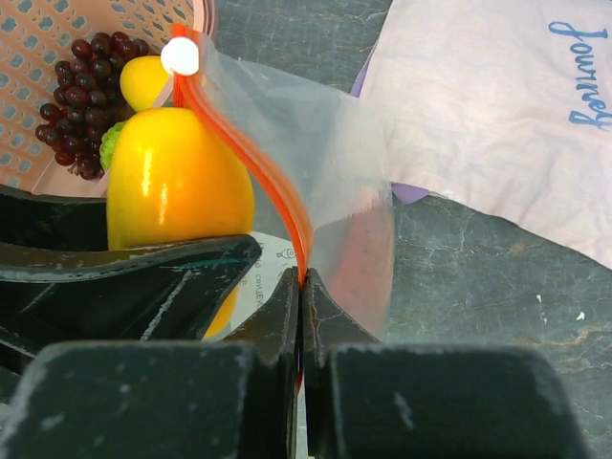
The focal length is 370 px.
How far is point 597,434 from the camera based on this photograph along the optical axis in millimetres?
381

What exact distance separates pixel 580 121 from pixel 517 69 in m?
0.087

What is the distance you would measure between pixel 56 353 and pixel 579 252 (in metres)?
0.485

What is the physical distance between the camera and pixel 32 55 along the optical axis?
1.129ft

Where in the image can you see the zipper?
[244,143]

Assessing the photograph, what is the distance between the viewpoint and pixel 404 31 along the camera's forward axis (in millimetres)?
418

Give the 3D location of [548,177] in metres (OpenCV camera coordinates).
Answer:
(0.259, -0.057, 0.395)

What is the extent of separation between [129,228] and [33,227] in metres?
0.053

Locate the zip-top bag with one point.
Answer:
[330,163]

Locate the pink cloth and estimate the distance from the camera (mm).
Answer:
(497, 124), 402 mm

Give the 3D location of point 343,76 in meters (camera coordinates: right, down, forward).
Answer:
(0.044, -0.177, 0.427)

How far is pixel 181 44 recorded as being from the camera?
161mm

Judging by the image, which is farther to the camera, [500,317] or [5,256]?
[500,317]

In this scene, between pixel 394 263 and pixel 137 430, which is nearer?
pixel 137 430

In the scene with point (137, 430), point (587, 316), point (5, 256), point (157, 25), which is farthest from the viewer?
point (587, 316)

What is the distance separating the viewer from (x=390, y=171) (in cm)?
40.5

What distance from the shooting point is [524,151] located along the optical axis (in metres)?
0.398

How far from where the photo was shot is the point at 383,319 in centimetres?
39.4

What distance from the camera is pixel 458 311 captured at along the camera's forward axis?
1.301 feet

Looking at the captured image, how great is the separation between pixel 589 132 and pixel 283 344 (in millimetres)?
458
